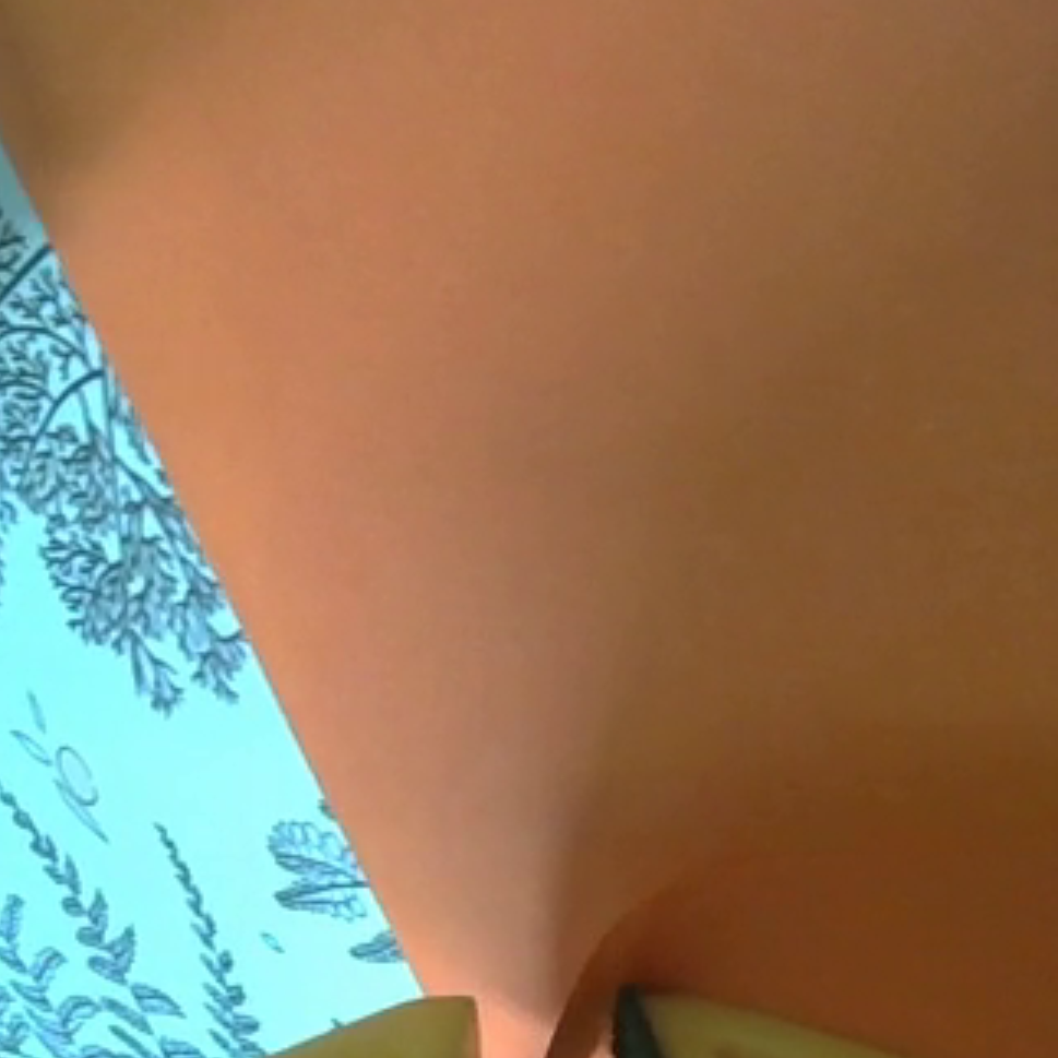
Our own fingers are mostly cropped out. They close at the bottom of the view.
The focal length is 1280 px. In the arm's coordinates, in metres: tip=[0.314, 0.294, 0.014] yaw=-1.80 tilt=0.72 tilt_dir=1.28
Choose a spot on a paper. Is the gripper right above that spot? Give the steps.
Paper: pixel (804, 335)
Spot straight below the gripper: (588, 1030)
Gap right in the picture ≈ 0.015 m
Gap up in the picture ≈ 0.054 m
Picture right, in the arm's axes = (cos(yaw), sin(yaw)) = (cos(-1.80), sin(-1.80)) = (-0.227, -0.974)
Picture up, in the arm's axes = (-sin(yaw), cos(yaw)) = (0.974, -0.227)
Move = gap right × picture right + gap up × picture up = 0.015 × (-0.227, -0.974) + 0.054 × (0.974, -0.227) = (0.049, -0.027) m
Target = tip + move = (0.314, 0.294) + (0.049, -0.027) = (0.363, 0.267) m
Distance to move = √(0.049² + (-0.027)²) = 0.056 m
Lined up (within 0.02 m)? 0.056 ≥ 0.02, so no
